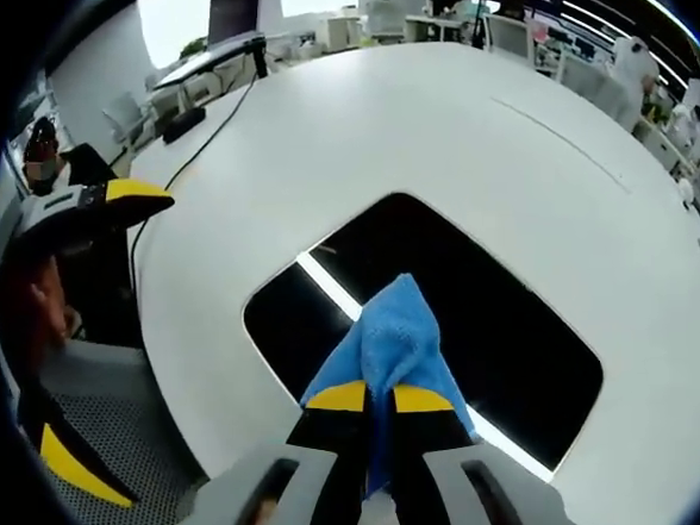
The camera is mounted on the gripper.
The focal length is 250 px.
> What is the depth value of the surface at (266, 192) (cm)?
22.2
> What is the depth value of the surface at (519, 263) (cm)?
16.0
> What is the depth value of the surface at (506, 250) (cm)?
16.7
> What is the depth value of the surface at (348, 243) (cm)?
17.7
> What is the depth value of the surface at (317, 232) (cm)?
19.0
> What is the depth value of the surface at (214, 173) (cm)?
25.6
